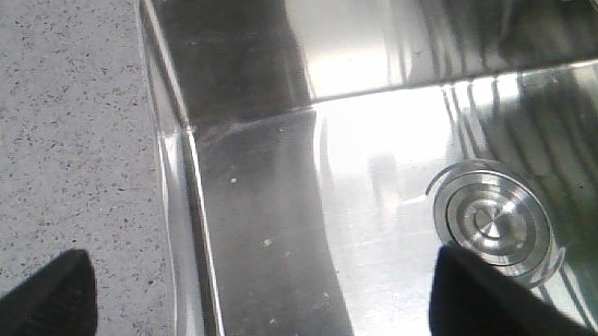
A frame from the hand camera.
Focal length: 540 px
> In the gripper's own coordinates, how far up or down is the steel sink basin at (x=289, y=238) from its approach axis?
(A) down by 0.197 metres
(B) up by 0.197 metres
A
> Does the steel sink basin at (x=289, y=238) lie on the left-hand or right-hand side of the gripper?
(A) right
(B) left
A
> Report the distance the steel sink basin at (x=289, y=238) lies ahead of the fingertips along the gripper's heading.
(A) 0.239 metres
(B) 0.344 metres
B
